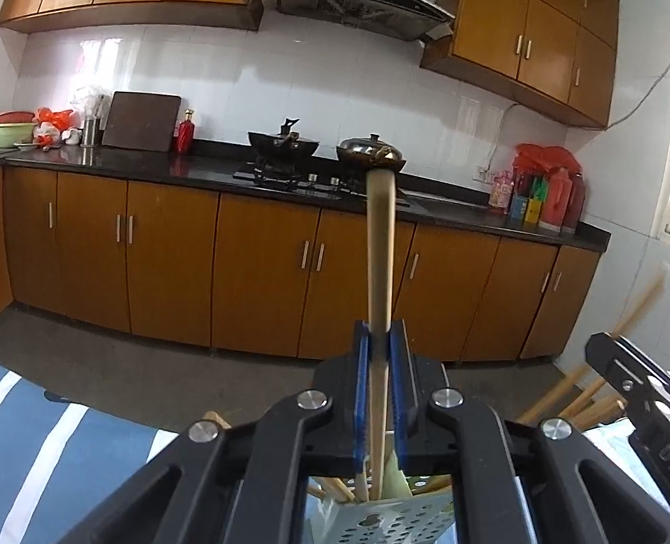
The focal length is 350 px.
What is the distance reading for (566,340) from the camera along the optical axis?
5.518ft

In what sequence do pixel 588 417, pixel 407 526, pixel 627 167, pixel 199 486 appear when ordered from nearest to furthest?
pixel 199 486 < pixel 588 417 < pixel 407 526 < pixel 627 167

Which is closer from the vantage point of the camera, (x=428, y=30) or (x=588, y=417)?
(x=588, y=417)

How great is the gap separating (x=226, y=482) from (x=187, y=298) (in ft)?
4.444

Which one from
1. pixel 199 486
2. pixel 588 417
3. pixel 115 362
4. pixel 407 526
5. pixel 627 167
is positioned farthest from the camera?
pixel 627 167

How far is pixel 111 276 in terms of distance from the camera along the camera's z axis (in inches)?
48.12

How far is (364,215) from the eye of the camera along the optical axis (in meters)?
1.264

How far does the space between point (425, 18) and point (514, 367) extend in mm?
1793

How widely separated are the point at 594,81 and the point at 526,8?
0.584m

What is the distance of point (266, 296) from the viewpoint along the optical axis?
1337mm

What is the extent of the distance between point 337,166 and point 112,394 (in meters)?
1.351

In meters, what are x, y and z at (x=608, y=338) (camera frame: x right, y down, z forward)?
(0.131, 0.036, 0.131)

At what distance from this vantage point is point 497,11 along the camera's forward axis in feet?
3.815

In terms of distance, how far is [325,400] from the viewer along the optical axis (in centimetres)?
8.0

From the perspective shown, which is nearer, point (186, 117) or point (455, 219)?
point (455, 219)

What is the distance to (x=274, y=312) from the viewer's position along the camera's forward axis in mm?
1369

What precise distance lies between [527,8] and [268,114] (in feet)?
4.597

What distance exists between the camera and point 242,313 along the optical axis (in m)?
1.354

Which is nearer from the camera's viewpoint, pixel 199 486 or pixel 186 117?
pixel 199 486

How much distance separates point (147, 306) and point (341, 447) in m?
1.451

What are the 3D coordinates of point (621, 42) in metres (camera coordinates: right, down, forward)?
(1.639, -1.335, 1.201)

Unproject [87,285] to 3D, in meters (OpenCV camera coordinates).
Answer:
(-1.052, 0.077, 1.220)

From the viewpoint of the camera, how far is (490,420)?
0.068 metres
